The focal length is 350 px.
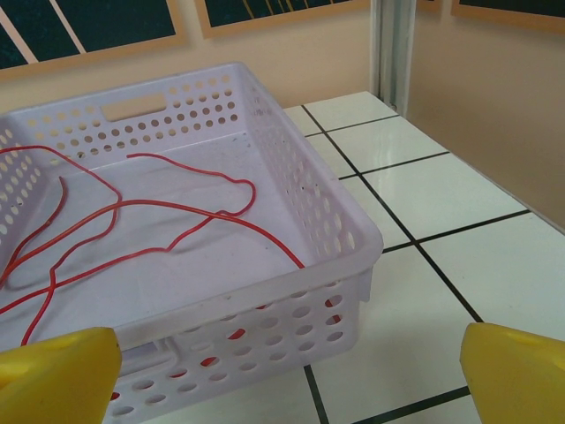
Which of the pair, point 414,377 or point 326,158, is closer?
point 414,377

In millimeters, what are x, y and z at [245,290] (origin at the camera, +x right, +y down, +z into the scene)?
(-13, 27, 126)

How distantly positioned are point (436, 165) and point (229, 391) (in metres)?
0.259

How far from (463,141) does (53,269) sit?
0.422 metres

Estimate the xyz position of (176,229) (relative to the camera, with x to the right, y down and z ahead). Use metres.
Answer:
(-0.089, 0.011, 0.291)

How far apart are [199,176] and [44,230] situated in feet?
0.484

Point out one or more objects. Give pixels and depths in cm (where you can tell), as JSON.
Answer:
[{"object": "lilac basket", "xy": [335, 203], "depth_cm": 17.1}, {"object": "red cable", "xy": [173, 205]}]

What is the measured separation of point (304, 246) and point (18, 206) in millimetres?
269

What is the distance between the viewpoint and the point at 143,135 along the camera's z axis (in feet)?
1.297

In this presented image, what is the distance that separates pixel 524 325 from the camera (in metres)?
0.188

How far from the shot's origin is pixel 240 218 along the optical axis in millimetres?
292

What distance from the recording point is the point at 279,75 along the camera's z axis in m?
0.467

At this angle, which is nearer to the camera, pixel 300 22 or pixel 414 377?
pixel 414 377

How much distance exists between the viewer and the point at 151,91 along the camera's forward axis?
0.376 meters

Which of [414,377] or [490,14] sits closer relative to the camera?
[414,377]

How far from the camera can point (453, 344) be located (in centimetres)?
18.5

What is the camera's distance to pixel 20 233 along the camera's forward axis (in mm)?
308

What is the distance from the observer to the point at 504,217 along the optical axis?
255 mm
